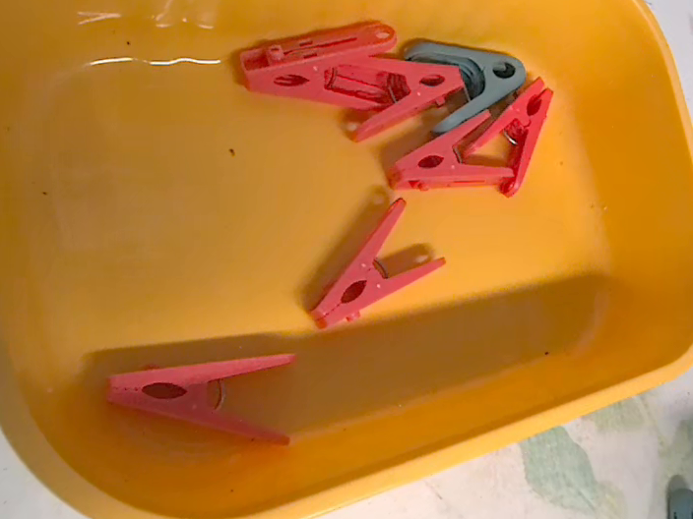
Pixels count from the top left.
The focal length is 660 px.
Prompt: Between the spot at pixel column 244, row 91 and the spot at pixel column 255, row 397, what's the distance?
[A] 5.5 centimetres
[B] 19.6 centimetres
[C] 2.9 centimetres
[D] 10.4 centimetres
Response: D

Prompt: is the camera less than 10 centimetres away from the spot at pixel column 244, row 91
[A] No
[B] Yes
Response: A

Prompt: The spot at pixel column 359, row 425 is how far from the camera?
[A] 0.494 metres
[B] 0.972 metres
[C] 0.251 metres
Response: C

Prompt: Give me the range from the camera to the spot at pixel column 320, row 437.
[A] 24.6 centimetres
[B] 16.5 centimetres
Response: A

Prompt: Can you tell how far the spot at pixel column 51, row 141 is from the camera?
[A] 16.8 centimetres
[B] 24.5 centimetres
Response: B

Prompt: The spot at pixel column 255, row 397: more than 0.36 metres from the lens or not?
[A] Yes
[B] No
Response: B

